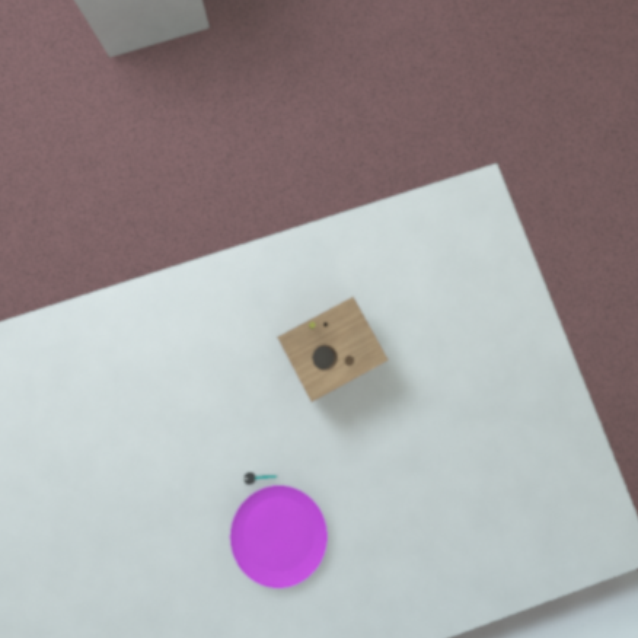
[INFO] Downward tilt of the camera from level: 85°
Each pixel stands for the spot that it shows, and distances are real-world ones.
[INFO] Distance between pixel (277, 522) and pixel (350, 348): 28.9 centimeters
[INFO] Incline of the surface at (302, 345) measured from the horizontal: 0°
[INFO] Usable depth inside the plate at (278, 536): 0.9 centimeters
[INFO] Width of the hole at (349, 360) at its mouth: 1.5 centimeters
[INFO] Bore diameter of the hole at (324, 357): 3.8 centimeters
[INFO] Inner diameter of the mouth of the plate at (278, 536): 14.4 centimeters
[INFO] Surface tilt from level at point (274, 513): 0°
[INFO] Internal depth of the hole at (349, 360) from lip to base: 1.0 centimeters
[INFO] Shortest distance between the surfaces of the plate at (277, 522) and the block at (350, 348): 13.3 centimeters
